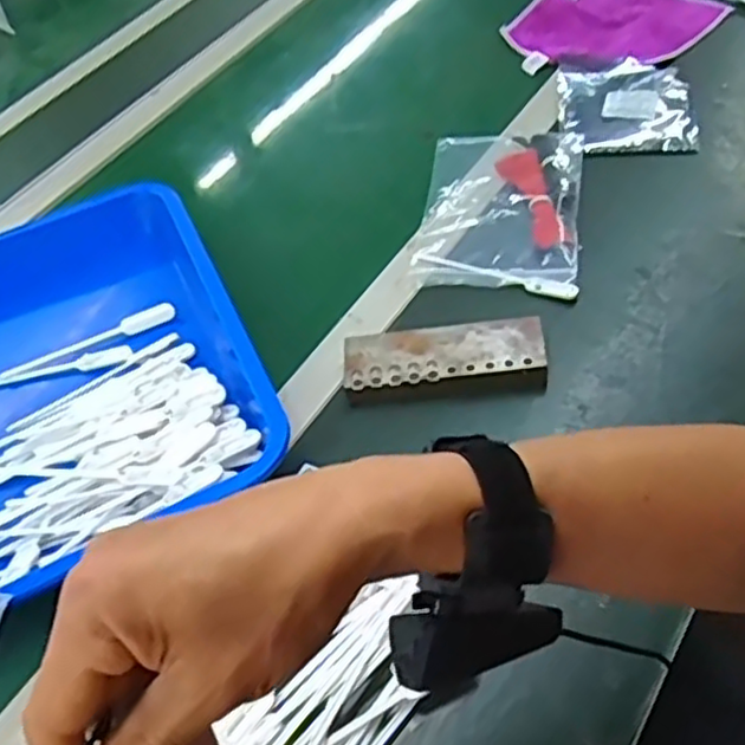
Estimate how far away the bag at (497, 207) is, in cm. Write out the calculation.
Edge pixels: (412, 241), (579, 242)
Real size ≈ 14.7 cm
Apparent size = sqrt((579 - 412)^2 + (242 - 241)^2) = 167 px
Focal length ≈ 800 px
Distance from the camera = focal length * real size / apparent size = 800 * 14.7 / 167 = 70.4 cm
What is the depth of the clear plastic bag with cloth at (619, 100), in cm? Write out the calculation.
Edge pixels: (558, 111), (694, 111)
Real size ≈ 13.2 cm
Apparent size = 694 - 558 = 136 px
Distance from the camera = focal length * real size / apparent size = 800 * 13.2 / 136 = 77.6 cm
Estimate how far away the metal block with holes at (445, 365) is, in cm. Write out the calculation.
Edge pixels: (342, 369), (546, 351)
Real size ≈ 15.5 cm
Apparent size = sqrt((546 - 342)^2 + (369 - 351)^2) = 205 px
Distance from the camera = focal length * real size / apparent size = 800 * 15.5 / 205 = 60.5 cm
